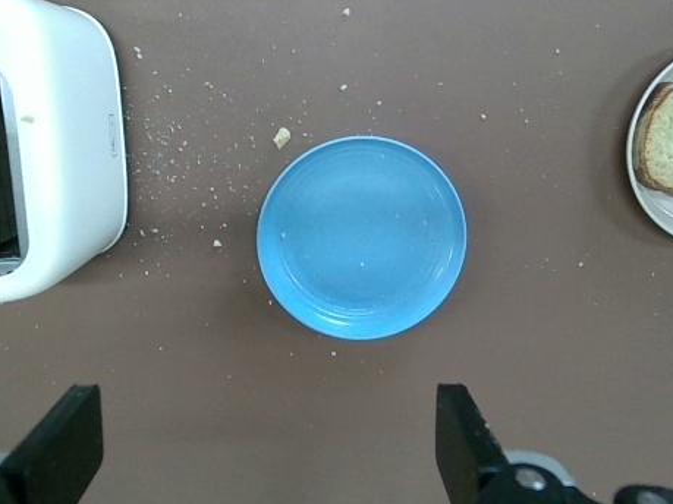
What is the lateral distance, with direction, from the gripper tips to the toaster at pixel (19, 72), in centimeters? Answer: left by 18.0
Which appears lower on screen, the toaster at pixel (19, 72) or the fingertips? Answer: The fingertips
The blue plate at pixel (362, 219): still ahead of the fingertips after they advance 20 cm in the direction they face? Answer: Yes
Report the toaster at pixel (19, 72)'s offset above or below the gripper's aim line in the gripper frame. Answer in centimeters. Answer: up by 11.6
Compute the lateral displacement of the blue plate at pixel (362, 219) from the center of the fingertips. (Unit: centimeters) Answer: right by 6.4
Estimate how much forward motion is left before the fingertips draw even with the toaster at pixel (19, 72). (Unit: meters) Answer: 0.219
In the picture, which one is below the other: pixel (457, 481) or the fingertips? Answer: Pixel (457, 481)
